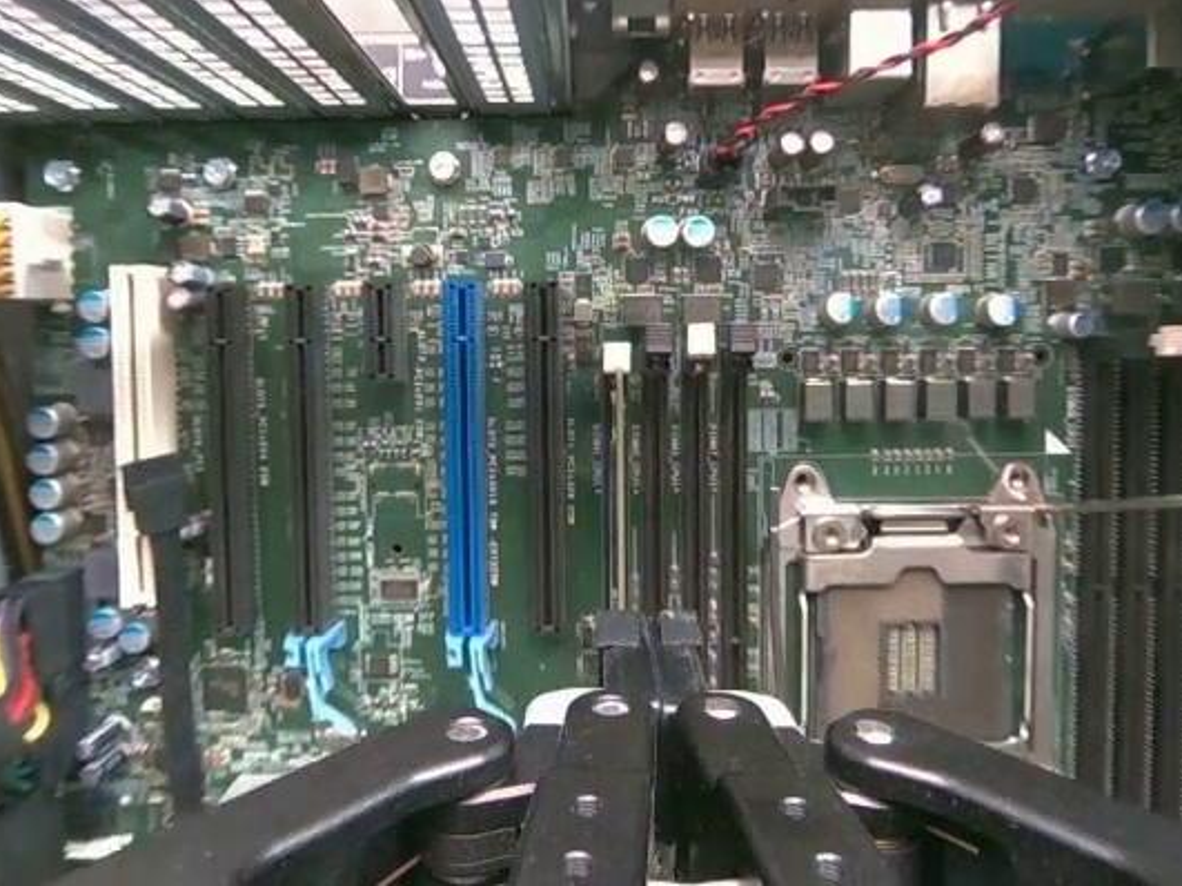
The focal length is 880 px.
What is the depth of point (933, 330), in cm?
22.8
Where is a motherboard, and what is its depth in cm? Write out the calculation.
Location: (490, 384)
Edges: (35, 486), (1181, 405)
Size in pixels = sqrt((1181 - 35)**2 + (486 - 405)**2) = 1149 px
Physical size ~ 29.7 cm
Distance from the camera = focal length * physical size / size in pixels = 880 * 29.7 / 1149 = 22.7 cm
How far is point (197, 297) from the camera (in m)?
0.221
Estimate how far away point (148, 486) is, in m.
0.209
